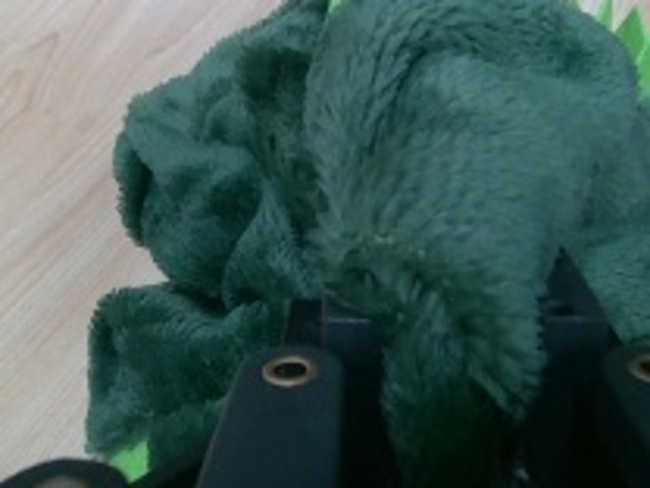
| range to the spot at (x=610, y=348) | 7.8cm. |
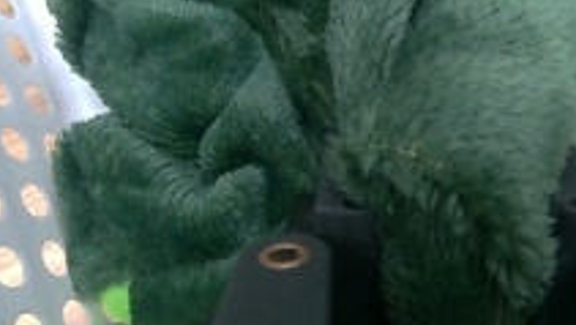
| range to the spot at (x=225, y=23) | 13.6cm. |
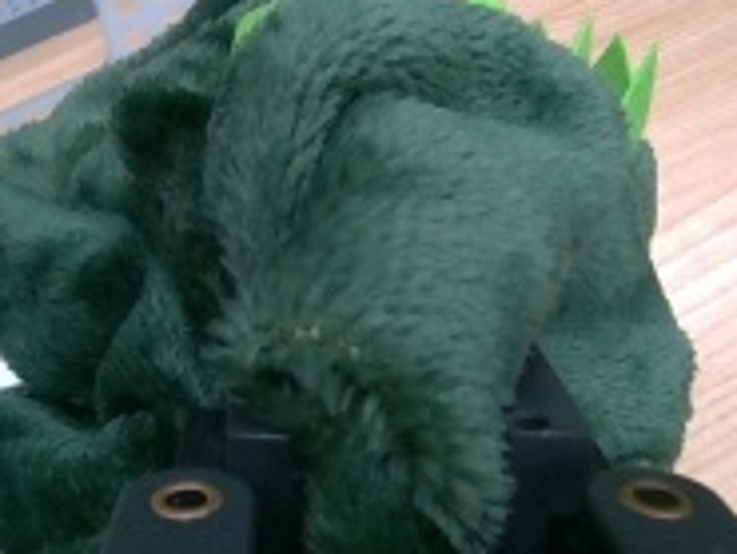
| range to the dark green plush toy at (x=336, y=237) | 8.0cm. |
